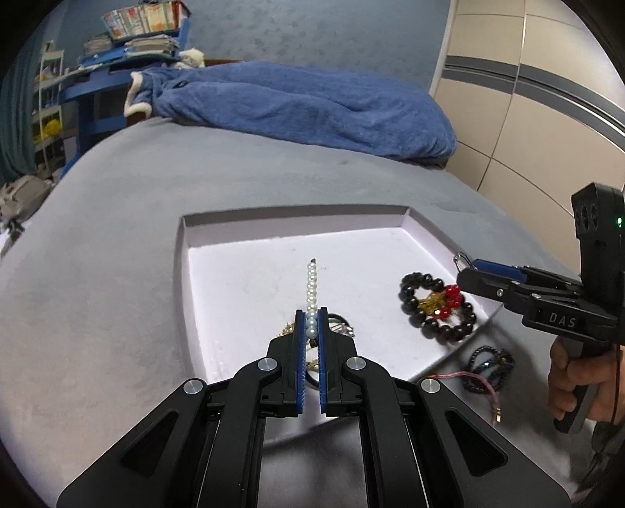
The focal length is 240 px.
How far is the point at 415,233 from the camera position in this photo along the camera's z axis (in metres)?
0.32

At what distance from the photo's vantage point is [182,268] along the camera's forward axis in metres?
0.16

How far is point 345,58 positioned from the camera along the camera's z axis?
124.4 centimetres

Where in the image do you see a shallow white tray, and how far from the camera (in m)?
[297, 214], 0.246 m

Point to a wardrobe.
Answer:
[527, 98]

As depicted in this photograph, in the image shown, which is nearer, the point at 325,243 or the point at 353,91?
the point at 325,243

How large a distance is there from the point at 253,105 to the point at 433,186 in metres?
0.67

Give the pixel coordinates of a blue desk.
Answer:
[90,90]

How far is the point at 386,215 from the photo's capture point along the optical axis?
308 mm

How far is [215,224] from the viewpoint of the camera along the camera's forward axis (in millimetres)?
210

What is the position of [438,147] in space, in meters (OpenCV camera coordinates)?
(0.523, -0.461, 0.826)

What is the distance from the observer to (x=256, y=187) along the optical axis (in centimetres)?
35.4

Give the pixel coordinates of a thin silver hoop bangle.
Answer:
(461, 259)

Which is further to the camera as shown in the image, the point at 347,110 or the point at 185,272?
the point at 347,110

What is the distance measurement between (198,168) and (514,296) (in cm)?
46.8

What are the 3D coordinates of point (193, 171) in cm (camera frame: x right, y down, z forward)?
(-20.8, -15.1, 36.4)

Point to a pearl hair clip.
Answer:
(311, 281)

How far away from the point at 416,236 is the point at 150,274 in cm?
32.0

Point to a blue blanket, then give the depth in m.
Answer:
[313,106], 0.765 m

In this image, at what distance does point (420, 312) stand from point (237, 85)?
0.96 metres

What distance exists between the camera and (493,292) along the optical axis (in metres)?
0.13

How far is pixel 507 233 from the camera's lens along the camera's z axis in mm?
501

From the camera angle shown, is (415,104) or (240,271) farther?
(415,104)
